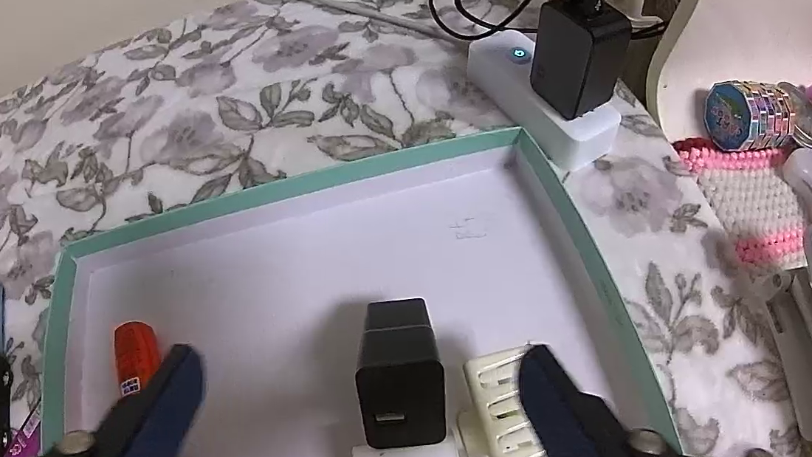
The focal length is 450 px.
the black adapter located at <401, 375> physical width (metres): 0.031
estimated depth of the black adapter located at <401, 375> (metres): 0.150
